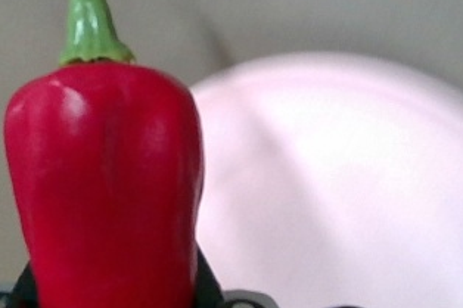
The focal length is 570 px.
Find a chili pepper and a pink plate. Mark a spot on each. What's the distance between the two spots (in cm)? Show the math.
Chili pepper: pixel (105, 210), depth ≈ 11.2 cm
Pink plate: pixel (391, 224), depth ≈ 24.0 cm
Gap across the image ≈ 11.5 cm
Depth gap = 24.0 - 11.2 = 12.8 cm
Distance = √(gap across the image² + depth gap²) = √(11.5² + 12.8²) = 17.2 cm
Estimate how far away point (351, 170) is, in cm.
24.4
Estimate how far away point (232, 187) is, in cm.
26.1
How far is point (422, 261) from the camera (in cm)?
23.6
